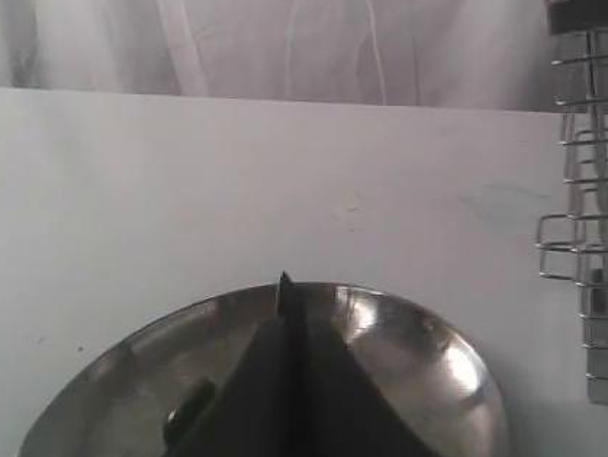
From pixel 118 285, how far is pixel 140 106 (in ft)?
1.610

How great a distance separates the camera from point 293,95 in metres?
1.028

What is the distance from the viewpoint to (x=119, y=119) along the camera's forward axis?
0.974 m

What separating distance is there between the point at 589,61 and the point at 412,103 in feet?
1.992

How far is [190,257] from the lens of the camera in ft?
1.976

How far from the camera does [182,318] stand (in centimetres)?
49.0

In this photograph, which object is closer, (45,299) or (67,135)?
(45,299)

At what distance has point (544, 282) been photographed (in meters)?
0.489

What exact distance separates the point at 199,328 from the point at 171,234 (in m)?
0.179

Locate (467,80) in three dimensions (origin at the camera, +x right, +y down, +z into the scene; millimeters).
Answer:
(196, -177, 853)

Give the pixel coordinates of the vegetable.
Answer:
(186, 412)

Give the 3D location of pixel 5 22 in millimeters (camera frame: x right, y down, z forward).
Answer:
(-593, -409, 1389)

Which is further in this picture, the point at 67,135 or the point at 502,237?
the point at 67,135

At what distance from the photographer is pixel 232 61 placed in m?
1.074

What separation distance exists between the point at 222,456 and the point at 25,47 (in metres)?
1.471

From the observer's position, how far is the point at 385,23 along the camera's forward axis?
889mm

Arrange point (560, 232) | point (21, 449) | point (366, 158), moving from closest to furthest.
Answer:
point (21, 449) → point (560, 232) → point (366, 158)

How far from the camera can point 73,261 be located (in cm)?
63.1
